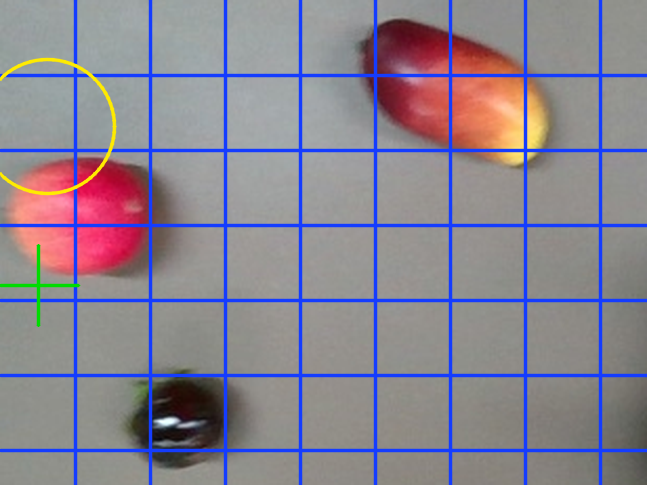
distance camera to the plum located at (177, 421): 53.0 cm
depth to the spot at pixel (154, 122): 56.5 cm
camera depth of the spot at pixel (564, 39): 51.3 cm
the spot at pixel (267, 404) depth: 56.9 cm
